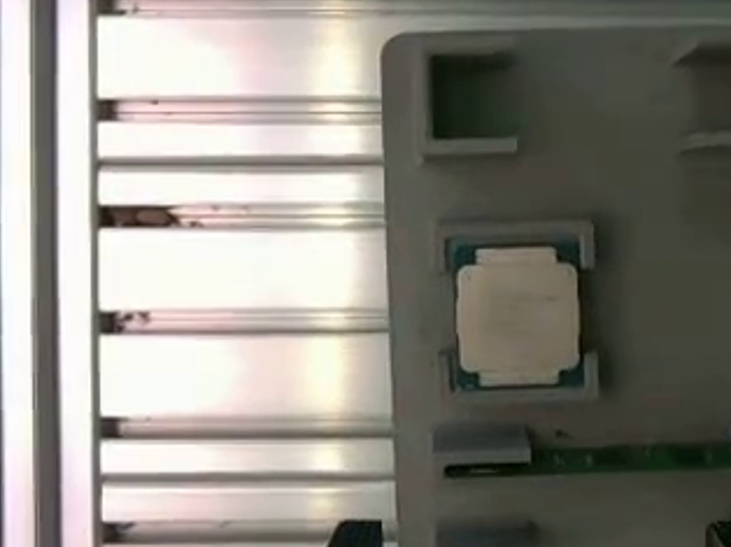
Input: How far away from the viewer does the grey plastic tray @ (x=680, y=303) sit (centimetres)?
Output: Estimated at 33.2 centimetres.
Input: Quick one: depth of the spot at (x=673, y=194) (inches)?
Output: 12.9 inches.
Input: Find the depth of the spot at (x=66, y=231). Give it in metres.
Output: The camera is 0.360 metres from the spot at (x=66, y=231).
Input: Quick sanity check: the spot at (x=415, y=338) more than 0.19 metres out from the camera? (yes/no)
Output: Yes.
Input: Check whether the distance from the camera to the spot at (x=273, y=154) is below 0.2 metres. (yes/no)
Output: No.
